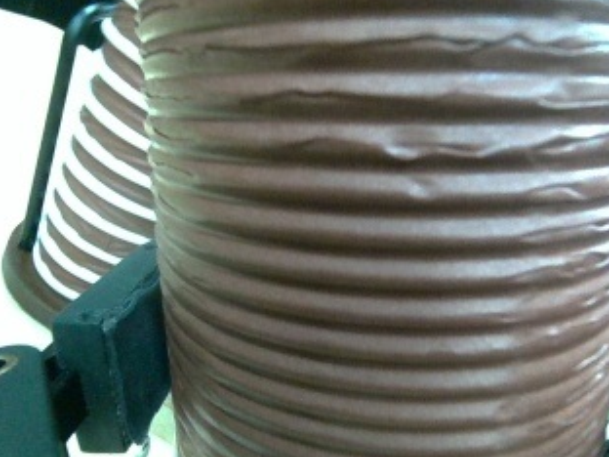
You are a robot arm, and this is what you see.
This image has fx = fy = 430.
Any idea how far the spot at pixel column 305, row 411 is from the ribbed cup wall near column 401, row 239?
A) 2.5cm
B) 1.2cm
C) 5.2cm
D) 11.0cm
A) 2.5cm
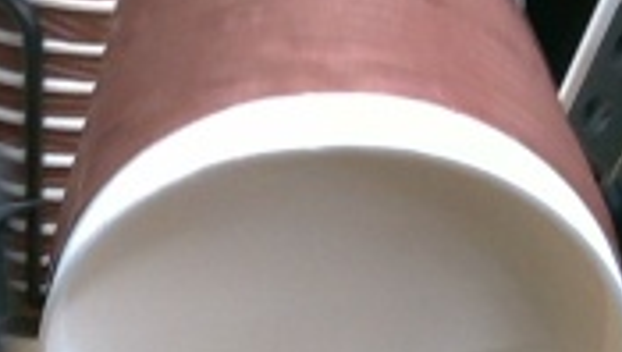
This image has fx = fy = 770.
Any idea how far the spot at pixel column 357, row 140 is from the spot at pixel column 211, row 215?
A) 1.7cm
B) 5.8cm
C) 10.5cm
D) 3.2cm
A) 1.7cm
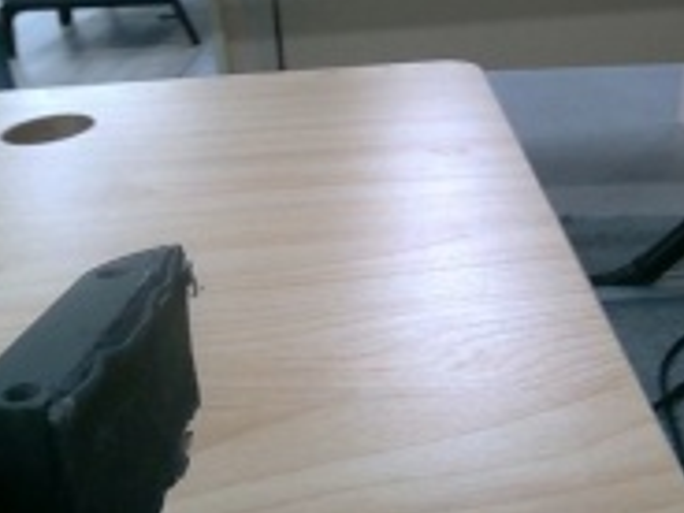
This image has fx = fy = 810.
Any idea how far the spot at pixel column 644, row 91 is from the spot at pixel column 659, row 447?
A) 258.7cm
B) 509.1cm
A) 258.7cm
